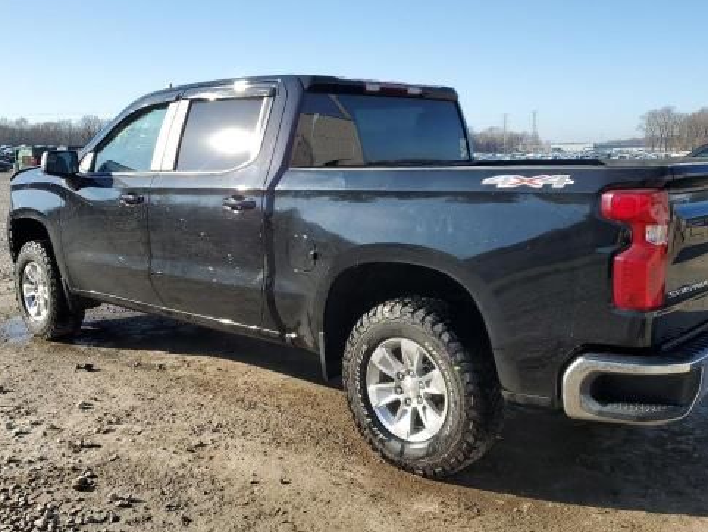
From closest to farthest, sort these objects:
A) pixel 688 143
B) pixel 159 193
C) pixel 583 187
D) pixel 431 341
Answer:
pixel 583 187
pixel 431 341
pixel 159 193
pixel 688 143

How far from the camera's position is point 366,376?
3.62 meters

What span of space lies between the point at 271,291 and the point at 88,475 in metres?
1.32

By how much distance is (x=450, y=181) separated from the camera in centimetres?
317

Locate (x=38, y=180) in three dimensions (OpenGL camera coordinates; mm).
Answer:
(-2582, 705, -5834)

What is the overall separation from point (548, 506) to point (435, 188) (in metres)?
1.53

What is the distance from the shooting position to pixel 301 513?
3133 mm

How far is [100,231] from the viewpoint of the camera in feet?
16.9

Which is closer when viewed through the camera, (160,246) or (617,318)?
(617,318)

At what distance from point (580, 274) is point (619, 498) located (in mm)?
1183

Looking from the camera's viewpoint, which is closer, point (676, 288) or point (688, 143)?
point (676, 288)

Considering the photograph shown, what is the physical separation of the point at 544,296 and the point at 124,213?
3142 millimetres

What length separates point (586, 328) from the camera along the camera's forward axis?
9.32 ft

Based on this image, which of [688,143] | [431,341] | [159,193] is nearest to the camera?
[431,341]

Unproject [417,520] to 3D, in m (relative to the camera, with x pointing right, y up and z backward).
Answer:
(0.28, -1.10, -3.08)

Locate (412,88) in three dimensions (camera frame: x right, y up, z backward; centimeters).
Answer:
(39, 118, -472)

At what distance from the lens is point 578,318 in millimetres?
2852

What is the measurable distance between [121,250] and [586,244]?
11.1 feet

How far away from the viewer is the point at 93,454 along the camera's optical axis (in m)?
3.70

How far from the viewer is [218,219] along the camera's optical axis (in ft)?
14.0

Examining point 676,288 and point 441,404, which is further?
point 441,404

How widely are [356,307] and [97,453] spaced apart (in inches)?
61.0

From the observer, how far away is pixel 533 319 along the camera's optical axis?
2972 millimetres
